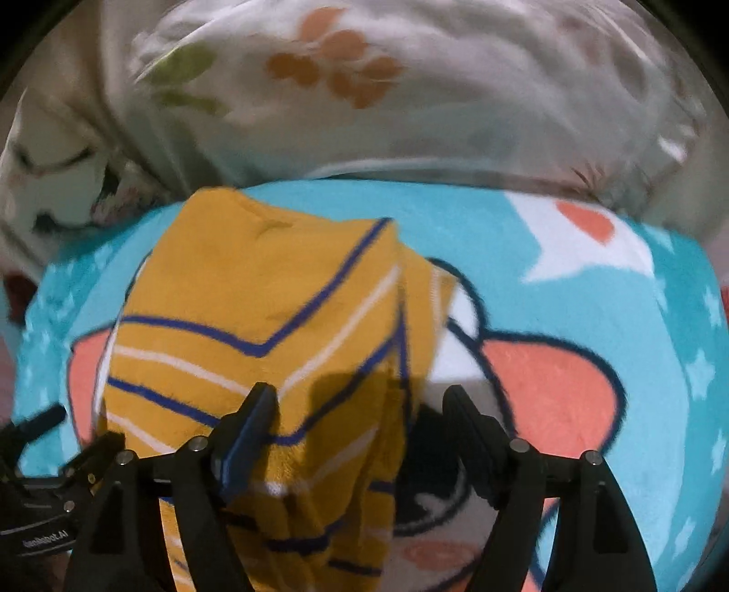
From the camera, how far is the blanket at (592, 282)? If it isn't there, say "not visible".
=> 147 mm
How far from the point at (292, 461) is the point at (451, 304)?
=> 122 mm
